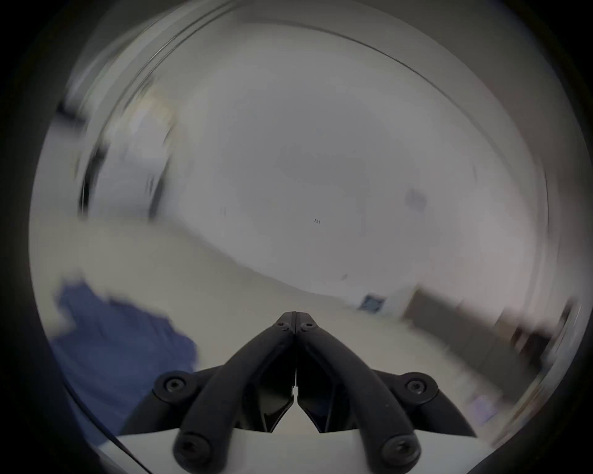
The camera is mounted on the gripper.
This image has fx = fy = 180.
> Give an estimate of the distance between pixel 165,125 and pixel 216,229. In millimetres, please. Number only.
1190
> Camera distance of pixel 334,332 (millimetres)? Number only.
653
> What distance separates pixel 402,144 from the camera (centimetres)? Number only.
114.5
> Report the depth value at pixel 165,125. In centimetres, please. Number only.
111.3
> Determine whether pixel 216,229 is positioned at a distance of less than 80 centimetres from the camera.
No
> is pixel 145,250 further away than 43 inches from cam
No
